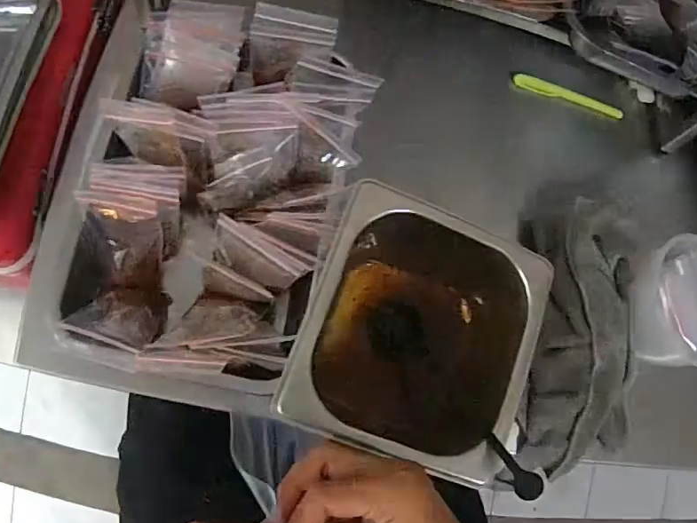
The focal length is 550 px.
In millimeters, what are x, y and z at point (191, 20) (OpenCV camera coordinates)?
(-133, -212, 428)

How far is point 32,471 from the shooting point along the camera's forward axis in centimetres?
106.9

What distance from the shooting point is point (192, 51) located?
0.426m

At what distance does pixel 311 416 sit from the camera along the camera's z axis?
333 mm

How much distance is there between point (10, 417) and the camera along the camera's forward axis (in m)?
1.078

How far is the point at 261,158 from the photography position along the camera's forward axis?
1.392ft

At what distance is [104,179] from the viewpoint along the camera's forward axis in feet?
1.211

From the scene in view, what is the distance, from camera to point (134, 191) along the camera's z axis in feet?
1.215

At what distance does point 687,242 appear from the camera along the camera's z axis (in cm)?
45.4

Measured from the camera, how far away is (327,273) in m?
0.356

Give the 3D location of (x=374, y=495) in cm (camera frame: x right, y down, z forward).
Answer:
(1.3, 11.2, 24.6)
